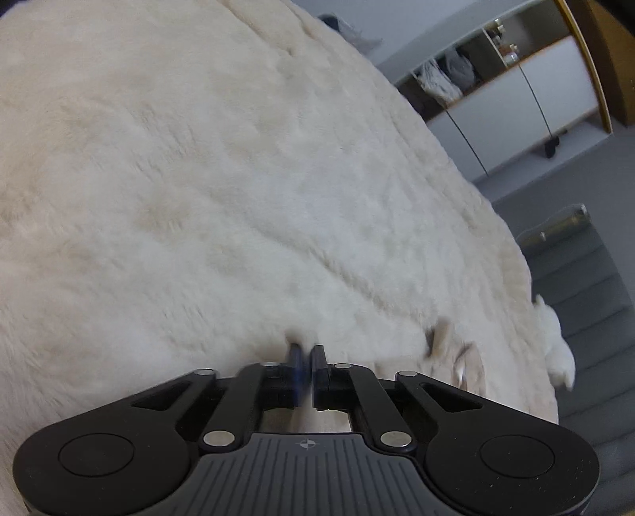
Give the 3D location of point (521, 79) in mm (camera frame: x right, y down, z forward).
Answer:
(1205, -1178, 1104)

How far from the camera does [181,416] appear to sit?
2.72 inches

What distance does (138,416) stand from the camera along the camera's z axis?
6.6cm

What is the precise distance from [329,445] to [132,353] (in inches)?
4.33

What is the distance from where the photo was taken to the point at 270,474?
0.052 metres

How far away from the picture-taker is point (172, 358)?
137mm

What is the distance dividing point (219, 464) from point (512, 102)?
199.7 cm

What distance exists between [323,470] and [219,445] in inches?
0.96

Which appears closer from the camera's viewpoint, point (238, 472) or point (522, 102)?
point (238, 472)

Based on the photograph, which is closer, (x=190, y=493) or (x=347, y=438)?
(x=190, y=493)

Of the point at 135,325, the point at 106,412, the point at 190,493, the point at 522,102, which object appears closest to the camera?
the point at 190,493

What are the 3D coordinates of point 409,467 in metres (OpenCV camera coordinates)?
(0.021, 0.041, 0.055)

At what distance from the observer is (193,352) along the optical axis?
0.478ft

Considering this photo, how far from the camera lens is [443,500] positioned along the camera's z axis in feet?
0.142

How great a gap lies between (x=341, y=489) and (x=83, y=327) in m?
0.129

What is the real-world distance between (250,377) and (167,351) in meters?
0.070

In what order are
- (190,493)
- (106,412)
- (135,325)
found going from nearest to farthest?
1. (190,493)
2. (106,412)
3. (135,325)

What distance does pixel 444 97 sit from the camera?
1365mm

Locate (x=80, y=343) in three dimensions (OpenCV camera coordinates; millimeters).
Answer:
(-107, 28, 104)

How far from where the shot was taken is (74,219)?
0.116 metres

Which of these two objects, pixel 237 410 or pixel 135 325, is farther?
pixel 135 325

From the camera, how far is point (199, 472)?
50 mm
